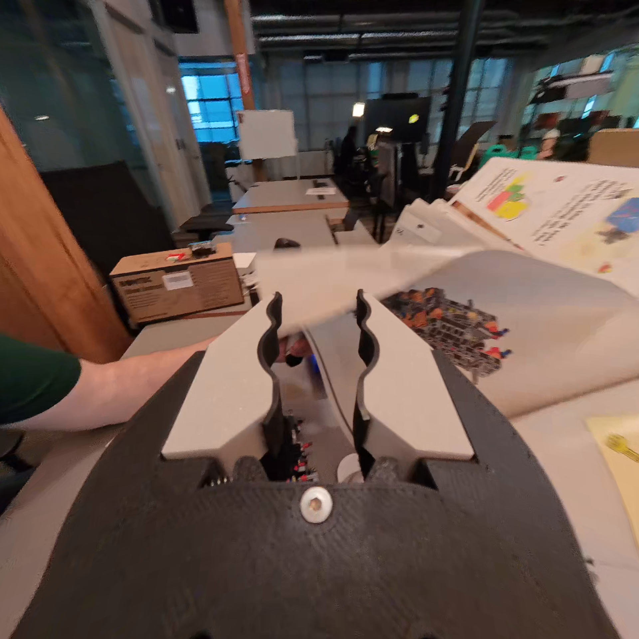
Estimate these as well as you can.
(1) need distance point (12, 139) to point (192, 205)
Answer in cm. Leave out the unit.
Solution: 488.2
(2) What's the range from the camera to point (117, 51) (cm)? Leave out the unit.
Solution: 304.3
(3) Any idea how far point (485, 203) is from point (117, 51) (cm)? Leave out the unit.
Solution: 470.4
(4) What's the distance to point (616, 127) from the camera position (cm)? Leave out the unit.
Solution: 443.5
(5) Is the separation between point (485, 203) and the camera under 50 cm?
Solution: Yes
